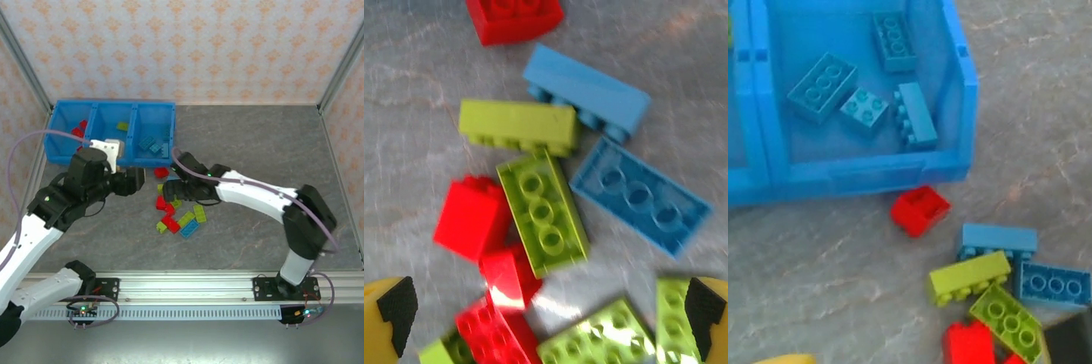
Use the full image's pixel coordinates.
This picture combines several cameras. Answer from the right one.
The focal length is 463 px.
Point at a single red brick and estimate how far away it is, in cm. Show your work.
Position in the image: (921, 209)
Endpoints: (901, 192), (934, 224)
Apparent size = √((934 − 901)² + (224 − 192)²) = 46 px
Physical size ≈ 3.8 cm
Depth = focal length × physical size ÷ apparent size = 463 × 3.8 ÷ 46 = 38.2 cm
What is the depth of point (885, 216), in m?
0.398
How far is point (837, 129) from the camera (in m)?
0.418
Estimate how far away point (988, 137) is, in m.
0.462
